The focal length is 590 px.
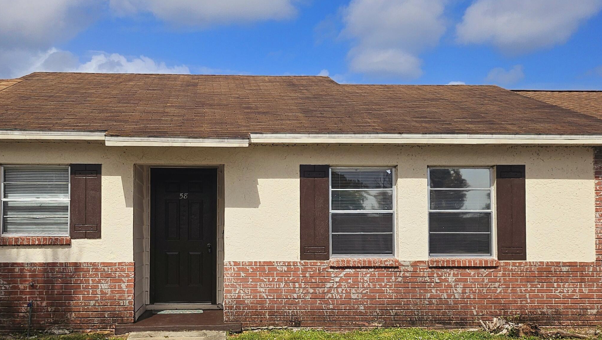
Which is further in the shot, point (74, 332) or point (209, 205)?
point (209, 205)

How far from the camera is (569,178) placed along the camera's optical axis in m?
9.41

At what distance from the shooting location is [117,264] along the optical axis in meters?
8.64

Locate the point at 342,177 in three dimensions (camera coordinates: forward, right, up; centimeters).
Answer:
(922, 64, -12)

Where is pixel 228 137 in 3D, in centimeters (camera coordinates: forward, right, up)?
(839, -103, 46)

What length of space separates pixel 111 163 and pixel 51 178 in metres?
0.93

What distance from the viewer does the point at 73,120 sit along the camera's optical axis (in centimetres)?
888

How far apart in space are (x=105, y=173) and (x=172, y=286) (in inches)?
95.8

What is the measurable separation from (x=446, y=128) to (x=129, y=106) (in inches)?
206

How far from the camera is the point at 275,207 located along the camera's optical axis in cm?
894

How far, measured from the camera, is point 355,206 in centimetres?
922

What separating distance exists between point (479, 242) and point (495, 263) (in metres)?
0.41

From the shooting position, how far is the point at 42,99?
10158 mm

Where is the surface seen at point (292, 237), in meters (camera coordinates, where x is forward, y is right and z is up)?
(8.94, -0.13, -1.02)

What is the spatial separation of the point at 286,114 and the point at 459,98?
164 inches

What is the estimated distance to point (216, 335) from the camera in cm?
837

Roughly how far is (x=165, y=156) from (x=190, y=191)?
4.52 ft

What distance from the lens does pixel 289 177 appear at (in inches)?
354

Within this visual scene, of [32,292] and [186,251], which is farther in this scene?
[186,251]

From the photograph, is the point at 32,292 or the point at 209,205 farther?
the point at 209,205

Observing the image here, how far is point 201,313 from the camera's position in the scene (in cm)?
946
